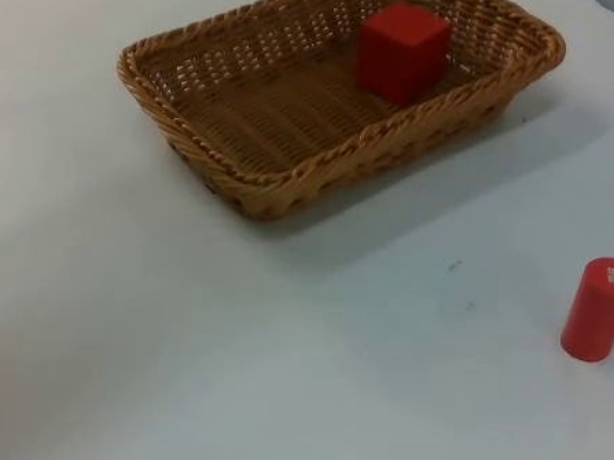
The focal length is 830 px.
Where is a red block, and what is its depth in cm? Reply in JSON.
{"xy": [404, 40], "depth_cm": 61.1}
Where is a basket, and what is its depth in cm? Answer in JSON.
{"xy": [252, 92], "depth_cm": 66.7}
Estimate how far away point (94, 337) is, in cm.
52.2
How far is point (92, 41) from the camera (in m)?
0.753
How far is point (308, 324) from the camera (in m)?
0.524
